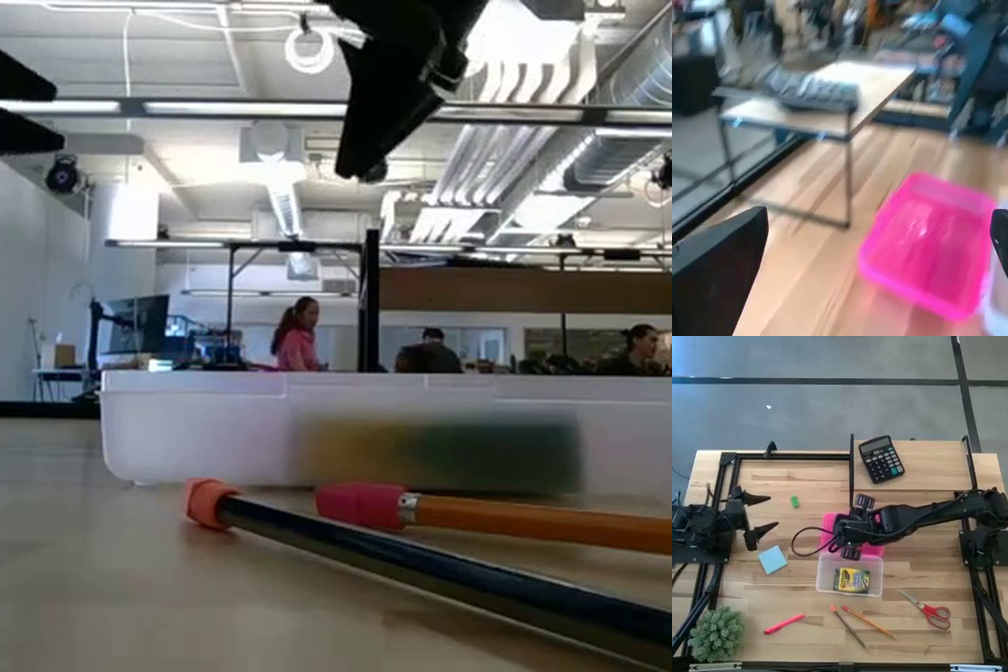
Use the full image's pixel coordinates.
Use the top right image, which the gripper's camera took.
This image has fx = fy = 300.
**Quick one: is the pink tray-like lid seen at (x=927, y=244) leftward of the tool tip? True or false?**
false

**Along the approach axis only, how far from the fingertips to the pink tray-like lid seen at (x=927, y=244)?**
I'd say 24.6 cm.

